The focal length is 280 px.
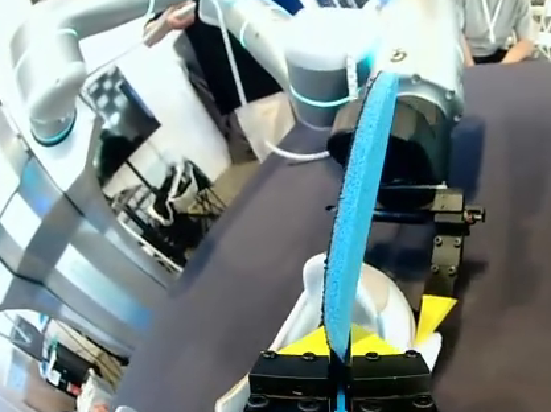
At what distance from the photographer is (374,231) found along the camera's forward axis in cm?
29.7

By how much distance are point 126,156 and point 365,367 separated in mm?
2727

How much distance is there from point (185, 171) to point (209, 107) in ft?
4.290

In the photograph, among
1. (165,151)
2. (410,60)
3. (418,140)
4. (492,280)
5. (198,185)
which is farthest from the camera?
(165,151)

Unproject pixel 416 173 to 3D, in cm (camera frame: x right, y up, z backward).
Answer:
(9.6, 2.4, -17.3)

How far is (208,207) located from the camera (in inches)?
96.20

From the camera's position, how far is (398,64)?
0.662ft

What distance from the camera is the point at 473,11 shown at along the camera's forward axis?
0.798m

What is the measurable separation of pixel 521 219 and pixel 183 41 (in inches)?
127.05

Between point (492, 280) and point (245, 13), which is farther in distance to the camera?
point (245, 13)

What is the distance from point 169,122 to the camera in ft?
9.272

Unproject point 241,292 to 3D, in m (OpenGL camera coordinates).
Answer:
(-0.049, -0.113, -0.357)

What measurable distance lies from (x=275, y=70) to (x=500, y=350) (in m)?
0.448

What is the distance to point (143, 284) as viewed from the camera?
736 mm

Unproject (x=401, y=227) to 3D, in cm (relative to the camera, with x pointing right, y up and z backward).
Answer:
(13.4, -2.3, -27.7)

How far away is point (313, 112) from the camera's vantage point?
35.8cm

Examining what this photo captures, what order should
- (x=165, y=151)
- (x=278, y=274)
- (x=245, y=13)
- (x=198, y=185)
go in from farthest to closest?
(x=165, y=151) → (x=198, y=185) → (x=245, y=13) → (x=278, y=274)

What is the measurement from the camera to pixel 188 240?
227.8 cm

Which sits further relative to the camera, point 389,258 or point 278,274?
point 278,274

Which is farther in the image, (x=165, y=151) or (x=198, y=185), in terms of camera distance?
(x=165, y=151)

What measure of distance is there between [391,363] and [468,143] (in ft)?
1.143

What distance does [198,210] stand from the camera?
2.410 metres

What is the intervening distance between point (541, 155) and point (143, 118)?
112.41 inches
